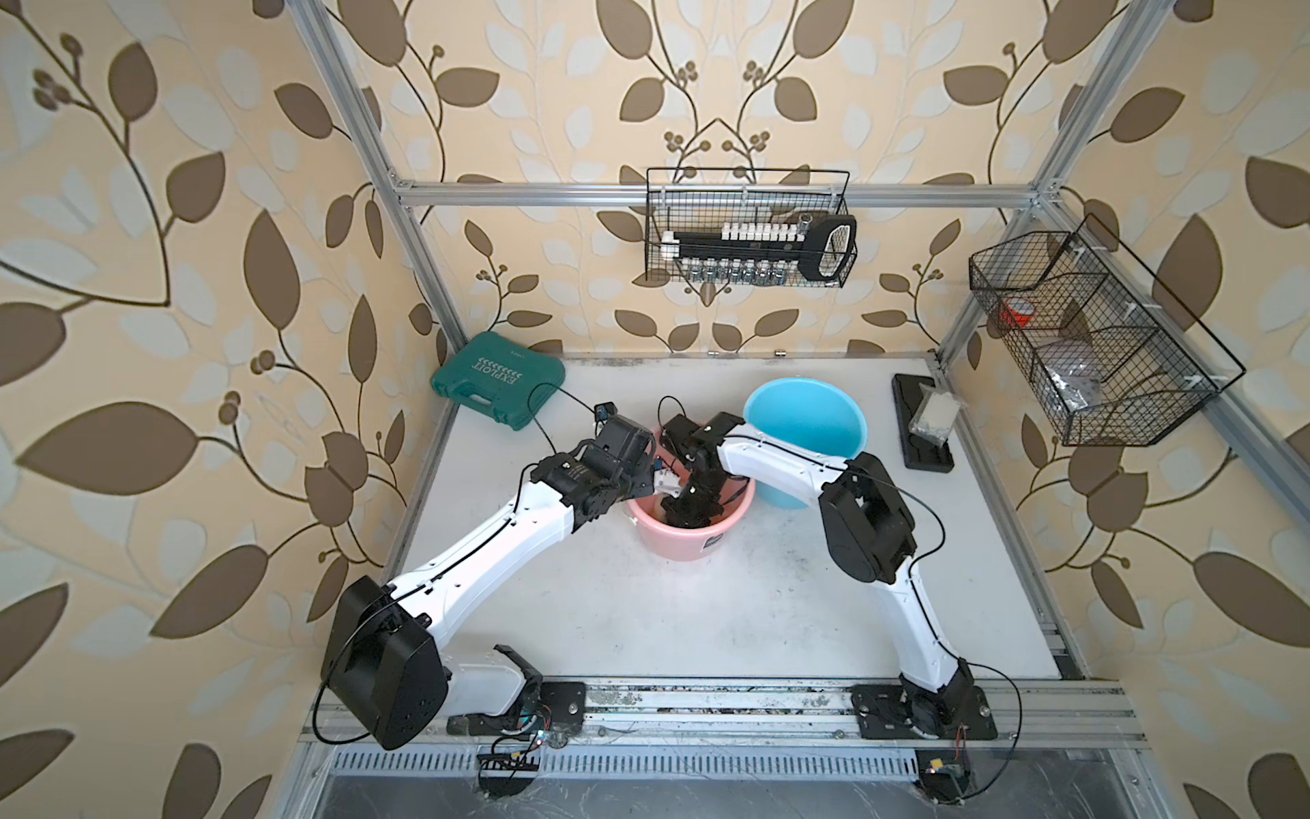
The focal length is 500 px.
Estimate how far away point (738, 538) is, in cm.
93.3
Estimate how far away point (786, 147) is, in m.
0.877
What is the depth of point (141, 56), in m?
0.521
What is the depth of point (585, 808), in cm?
68.0
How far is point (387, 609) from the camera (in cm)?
41.6
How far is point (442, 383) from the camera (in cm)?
110.9
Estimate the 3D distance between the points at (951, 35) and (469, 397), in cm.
109.8
